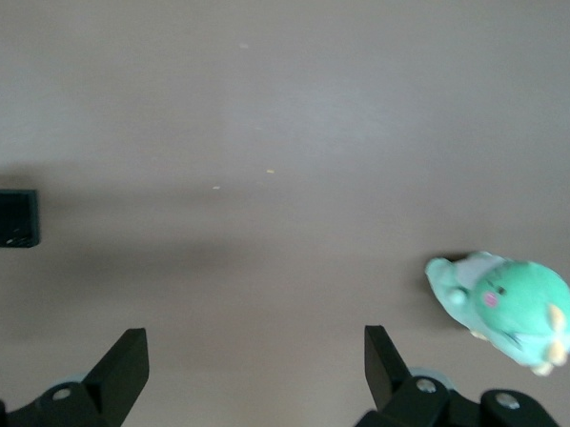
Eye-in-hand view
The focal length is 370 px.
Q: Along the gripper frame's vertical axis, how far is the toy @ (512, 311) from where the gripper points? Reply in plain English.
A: Move 90 millimetres down.
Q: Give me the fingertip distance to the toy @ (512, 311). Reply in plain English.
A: 362 millimetres from the fingertips.
